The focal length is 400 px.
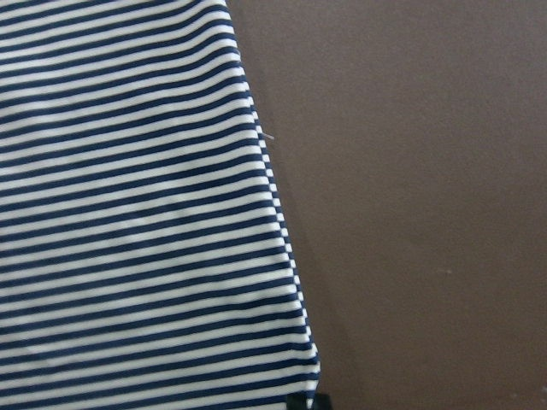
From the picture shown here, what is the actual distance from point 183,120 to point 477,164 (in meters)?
0.123

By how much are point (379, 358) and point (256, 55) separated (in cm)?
13.5

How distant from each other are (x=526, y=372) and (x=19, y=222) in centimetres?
21.3

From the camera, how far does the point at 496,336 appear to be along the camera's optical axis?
15.6 cm

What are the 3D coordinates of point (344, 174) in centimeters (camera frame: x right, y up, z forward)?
(2.9, 1.2, 16.4)

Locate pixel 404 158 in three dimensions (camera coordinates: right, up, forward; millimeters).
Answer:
(54, 19, 163)

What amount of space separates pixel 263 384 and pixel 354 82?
127 millimetres

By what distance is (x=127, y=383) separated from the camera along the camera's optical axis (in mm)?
155

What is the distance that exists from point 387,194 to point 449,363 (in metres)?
0.071

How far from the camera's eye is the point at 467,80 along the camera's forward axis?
16.5 cm

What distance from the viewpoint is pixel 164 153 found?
16.5cm

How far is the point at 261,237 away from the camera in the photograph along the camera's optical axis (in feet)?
0.516

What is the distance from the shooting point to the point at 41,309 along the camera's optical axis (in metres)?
0.160

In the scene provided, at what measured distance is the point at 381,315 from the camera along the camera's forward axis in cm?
15.8

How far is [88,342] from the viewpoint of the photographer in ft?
0.519

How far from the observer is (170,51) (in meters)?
0.169

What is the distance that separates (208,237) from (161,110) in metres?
0.057

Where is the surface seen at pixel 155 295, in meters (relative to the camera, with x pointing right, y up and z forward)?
(-0.048, -0.037, 0.158)
